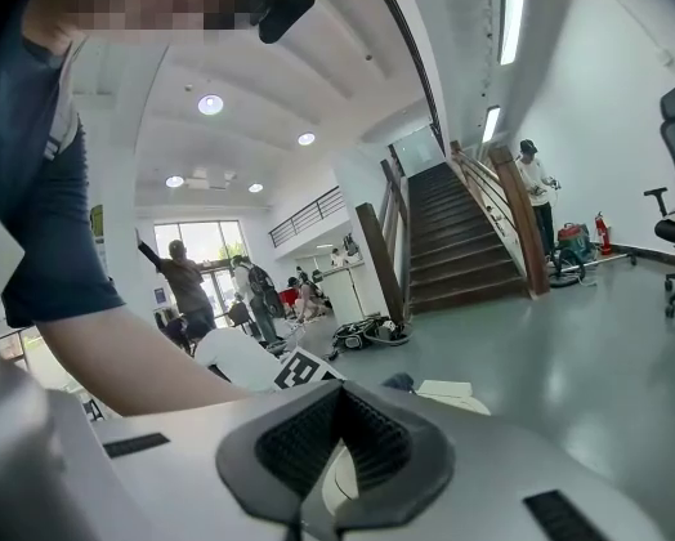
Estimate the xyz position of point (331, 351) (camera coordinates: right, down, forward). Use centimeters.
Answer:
(-6.0, 76.2, 175.4)

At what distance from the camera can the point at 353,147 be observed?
2.76m

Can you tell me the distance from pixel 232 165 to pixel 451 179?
20.823 ft

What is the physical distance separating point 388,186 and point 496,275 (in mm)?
2476

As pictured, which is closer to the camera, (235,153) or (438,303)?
(438,303)

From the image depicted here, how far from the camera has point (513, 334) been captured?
2.964ft

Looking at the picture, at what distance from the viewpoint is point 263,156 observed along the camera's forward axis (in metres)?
5.95

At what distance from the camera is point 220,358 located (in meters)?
0.98

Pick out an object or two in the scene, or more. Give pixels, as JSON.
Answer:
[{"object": "bin", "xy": [454, 396]}]

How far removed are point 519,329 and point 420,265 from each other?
1526mm

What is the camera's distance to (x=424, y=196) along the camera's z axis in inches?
149.43

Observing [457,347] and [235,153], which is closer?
[457,347]

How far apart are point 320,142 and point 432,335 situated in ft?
23.00

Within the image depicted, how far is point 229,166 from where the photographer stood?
18.532ft

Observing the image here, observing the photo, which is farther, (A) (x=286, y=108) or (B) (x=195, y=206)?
(B) (x=195, y=206)

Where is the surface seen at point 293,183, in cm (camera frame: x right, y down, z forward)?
(-173.8, -340.1, 728.9)

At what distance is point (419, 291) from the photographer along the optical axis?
207.2cm

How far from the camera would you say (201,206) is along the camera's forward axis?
596.1 cm
